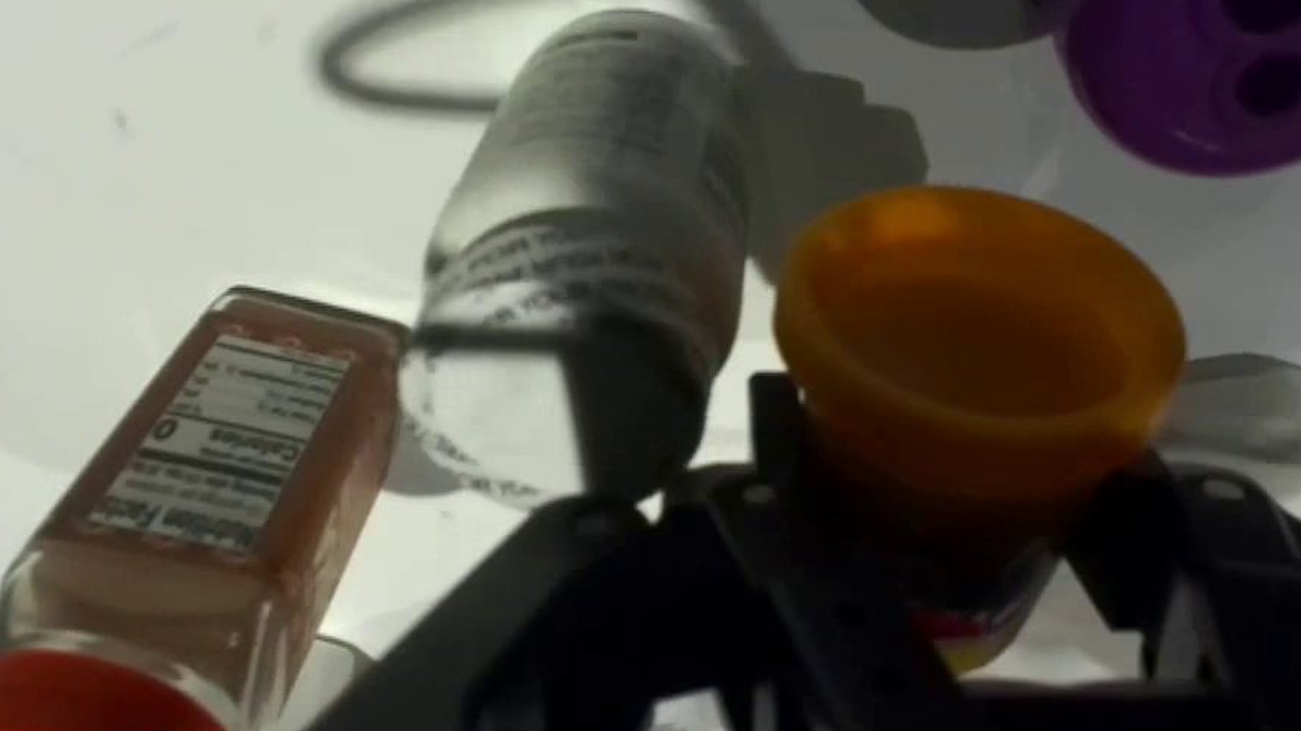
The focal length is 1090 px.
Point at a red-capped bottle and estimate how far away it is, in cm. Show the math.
Pixel: (187, 494)
Edges: (51, 513), (306, 656)
Size in the image = √((306 - 51)² + (656 - 513)²) = 292 px
Physical size ≈ 4.9 cm
Distance = focal length × physical size / size in the image = 1090 × 4.9 / 292 = 18.3 cm
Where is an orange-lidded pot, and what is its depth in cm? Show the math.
Pixel: (980, 321)
Edges: (781, 273), (1089, 491)
Size in the image = √((1089 - 781)² + (491 - 273)²) = 377 px
Physical size ≈ 4.7 cm
Distance = focal length × physical size / size in the image = 1090 × 4.7 / 377 = 13.6 cm
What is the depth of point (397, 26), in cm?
20.0
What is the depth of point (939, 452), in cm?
12.6
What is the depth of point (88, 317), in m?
0.244
